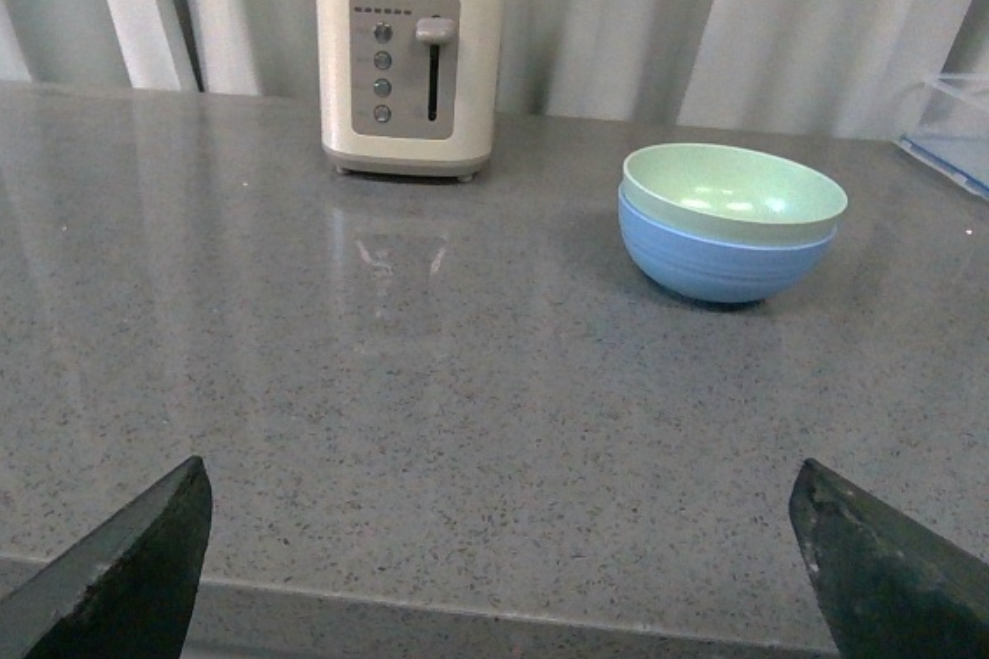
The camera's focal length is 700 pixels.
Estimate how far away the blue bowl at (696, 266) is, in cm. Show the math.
Actual span ≈ 11.0 cm
Opposite edges: (625, 239), (807, 272)
Span in pixels = √((807 - 625)² + (272 - 239)²) = 185 px
Depth = focal length × actual span / span in pixels = 700 × 11.0 / 185 = 41.6 cm
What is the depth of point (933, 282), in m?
0.488
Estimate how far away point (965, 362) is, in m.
0.402
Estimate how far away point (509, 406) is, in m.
0.352
